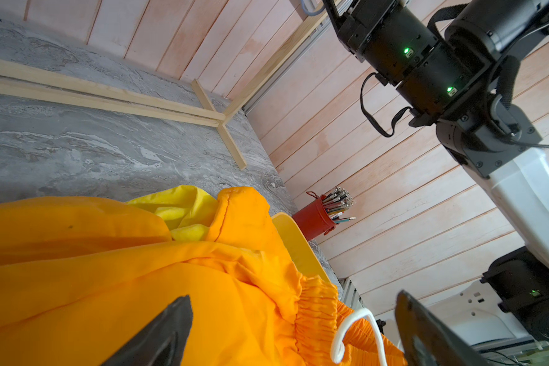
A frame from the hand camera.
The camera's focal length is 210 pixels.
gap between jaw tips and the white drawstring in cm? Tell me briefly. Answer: About 10.0 cm from the white drawstring.
